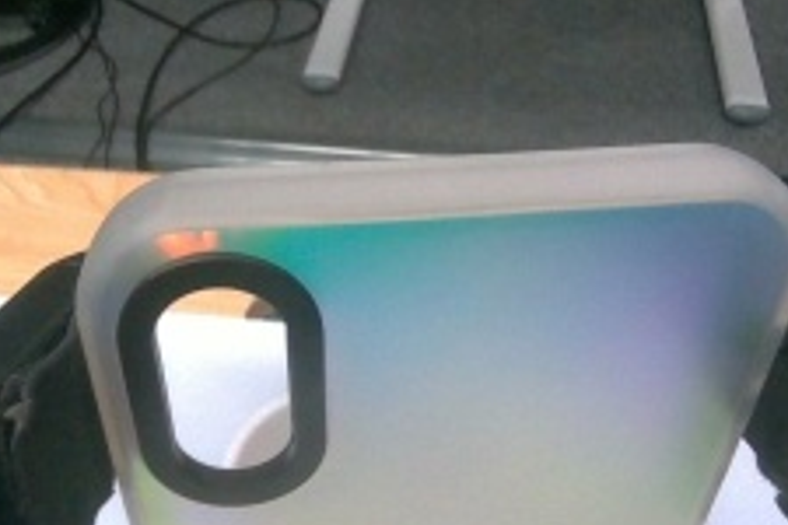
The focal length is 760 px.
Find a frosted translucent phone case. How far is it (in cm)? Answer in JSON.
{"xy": [534, 302], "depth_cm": 7.2}
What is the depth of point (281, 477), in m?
0.081
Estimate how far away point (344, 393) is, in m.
0.076
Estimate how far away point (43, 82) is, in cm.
145.5
